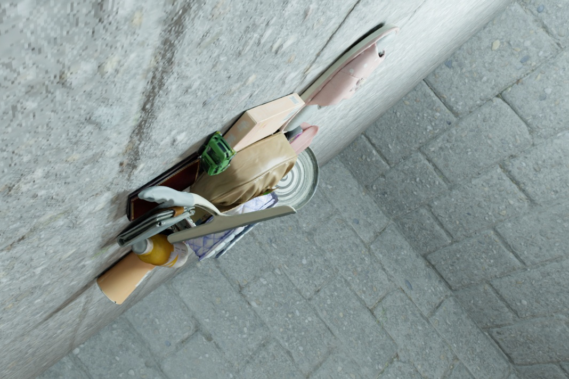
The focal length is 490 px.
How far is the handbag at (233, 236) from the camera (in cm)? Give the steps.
Opposite edges: (195, 254), (276, 195)
Real span ≈ 20.9 cm
Apparent span = sqrt((276 - 195)^2 + (254 - 195)^2) = 100 px
Depth = focal length * real span / apparent span = 490 * 20.9 / 100 = 102.4 cm
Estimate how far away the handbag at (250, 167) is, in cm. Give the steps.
Opposite edges: (192, 193), (284, 135)
Real span ≈ 19.4 cm
Apparent span = sqrt((284 - 192)^2 + (193 - 135)^2) = 109 px
Depth = focal length * real span / apparent span = 490 * 19.4 / 109 = 87.2 cm
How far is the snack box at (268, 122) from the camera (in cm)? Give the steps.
Opposite edges: (225, 140), (303, 100)
Real span ≈ 13.9 cm
Apparent span = sqrt((303 - 225)^2 + (140 - 100)^2) = 88 px
Depth = focal length * real span / apparent span = 490 * 13.9 / 88 = 77.4 cm
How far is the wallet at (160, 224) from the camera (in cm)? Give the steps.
Opposite edges: (119, 246), (192, 207)
Real span ≈ 15.0 cm
Apparent span = sqrt((192 - 119)^2 + (246 - 207)^2) = 83 px
Depth = focal length * real span / apparent span = 490 * 15.0 / 83 = 88.6 cm
